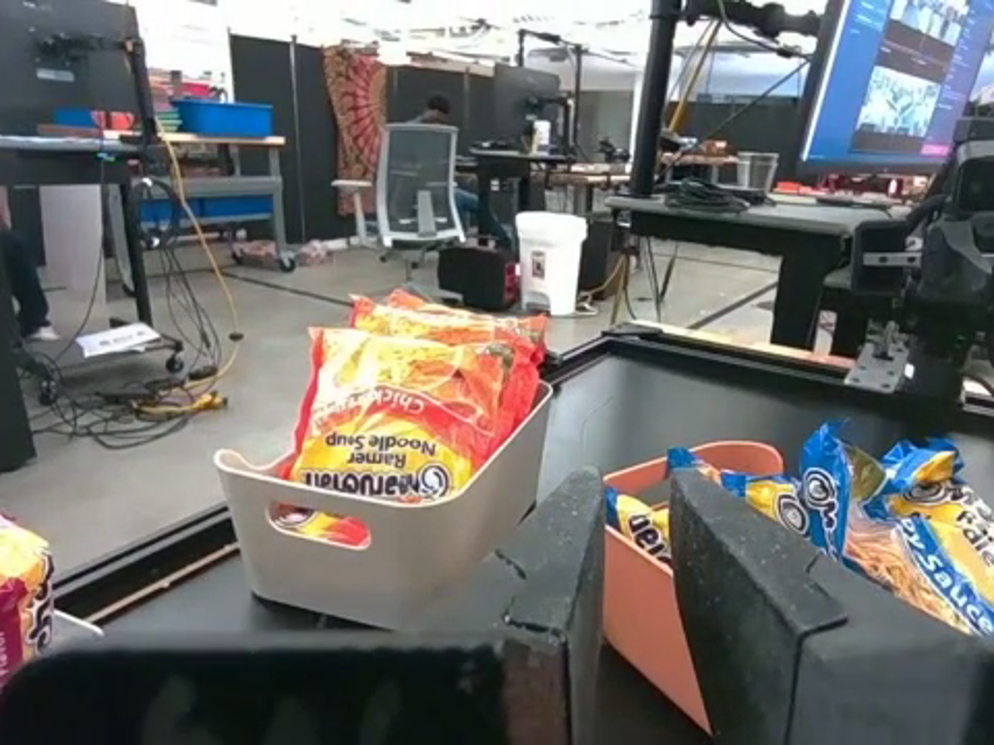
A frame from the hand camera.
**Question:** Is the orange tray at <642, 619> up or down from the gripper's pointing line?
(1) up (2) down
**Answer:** (2) down

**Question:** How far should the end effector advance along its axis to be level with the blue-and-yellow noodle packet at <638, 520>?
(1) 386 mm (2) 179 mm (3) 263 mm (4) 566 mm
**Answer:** (2) 179 mm

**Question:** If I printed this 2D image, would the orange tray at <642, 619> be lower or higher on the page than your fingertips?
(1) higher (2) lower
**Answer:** (2) lower

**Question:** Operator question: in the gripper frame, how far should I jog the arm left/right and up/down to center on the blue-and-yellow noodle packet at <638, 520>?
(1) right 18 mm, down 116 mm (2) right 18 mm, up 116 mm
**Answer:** (1) right 18 mm, down 116 mm

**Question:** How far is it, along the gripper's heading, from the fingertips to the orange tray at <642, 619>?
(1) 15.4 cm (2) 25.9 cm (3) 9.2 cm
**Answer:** (1) 15.4 cm

